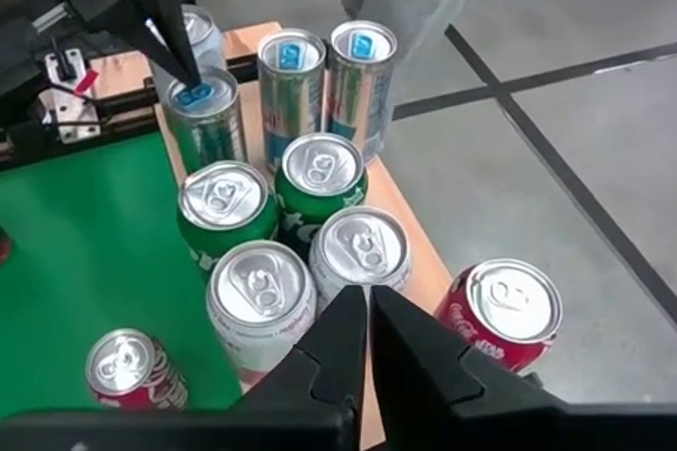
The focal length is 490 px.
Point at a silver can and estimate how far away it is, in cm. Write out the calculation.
Pixel: (291, 52)
Edges: (262, 100), (321, 100)
Size in the image = 321 - 262 = 59 px
Physical size ≈ 4.7 cm
Distance from the camera = focal length × physical size / size in the image = 490 × 4.7 / 59 = 39.0 cm
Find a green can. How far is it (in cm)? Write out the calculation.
Pixel: (321, 184)
Edges: (280, 219), (354, 146)
Size in the image = √((354 - 280)² + (219 - 146)²) = 104 px
Physical size ≈ 7.1 cm
Distance from the camera = focal length × physical size / size in the image = 490 × 7.1 / 104 = 33.5 cm
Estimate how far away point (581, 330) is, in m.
1.434
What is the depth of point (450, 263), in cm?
153.1
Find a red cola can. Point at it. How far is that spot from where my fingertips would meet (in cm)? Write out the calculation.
Where the fingertips would meet: at (377, 309), depth ≈ 10.9 cm
Red cola can: at (502, 306), depth ≈ 27.1 cm
Ahead = object depth - fingertip depth = 27.1 - 10.9 = 16.2 cm
Right of the fingertips ≈ 8.6 cm
Down from the fingertips ≈ 2.6 cm
Distance = √(ahead² + right² + down²) = √(16.2² + 8.6² + 2.6²) = 18.5 cm
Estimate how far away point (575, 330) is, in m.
1.434
